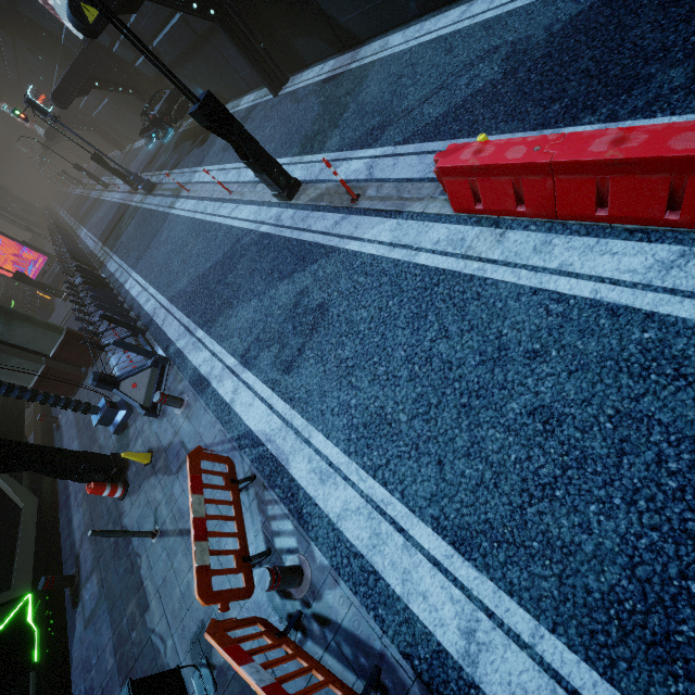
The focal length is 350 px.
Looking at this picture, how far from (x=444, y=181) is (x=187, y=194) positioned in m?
12.4

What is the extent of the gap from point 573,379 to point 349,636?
3427mm

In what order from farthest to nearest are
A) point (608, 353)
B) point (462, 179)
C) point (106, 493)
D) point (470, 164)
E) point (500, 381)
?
point (106, 493)
point (462, 179)
point (470, 164)
point (500, 381)
point (608, 353)

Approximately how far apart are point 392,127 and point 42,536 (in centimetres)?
1281

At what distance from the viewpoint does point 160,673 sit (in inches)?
160

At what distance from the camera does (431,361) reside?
427cm

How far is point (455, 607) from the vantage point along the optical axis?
3131 mm

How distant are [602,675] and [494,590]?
2.61 feet

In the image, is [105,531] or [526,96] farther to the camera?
[105,531]

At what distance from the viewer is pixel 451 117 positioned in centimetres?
590

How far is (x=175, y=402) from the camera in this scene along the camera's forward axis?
729 centimetres

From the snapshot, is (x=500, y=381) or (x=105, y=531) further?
(x=105, y=531)

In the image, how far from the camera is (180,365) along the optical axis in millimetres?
8250

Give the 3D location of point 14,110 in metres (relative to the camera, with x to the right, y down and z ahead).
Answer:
(-13.63, -9.72, 14.23)

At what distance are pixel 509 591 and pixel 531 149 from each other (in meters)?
4.23

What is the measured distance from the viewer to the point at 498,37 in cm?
599

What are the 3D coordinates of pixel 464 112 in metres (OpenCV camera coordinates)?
(1.93, -3.89, 5.75)

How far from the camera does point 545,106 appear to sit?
4.78m

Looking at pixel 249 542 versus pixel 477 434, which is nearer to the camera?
pixel 477 434

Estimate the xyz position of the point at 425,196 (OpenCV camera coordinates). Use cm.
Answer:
(123, -239, 549)

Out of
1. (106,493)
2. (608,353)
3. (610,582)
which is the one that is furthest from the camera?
(106,493)

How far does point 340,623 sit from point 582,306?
4134 millimetres

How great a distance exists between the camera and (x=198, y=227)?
1144 centimetres
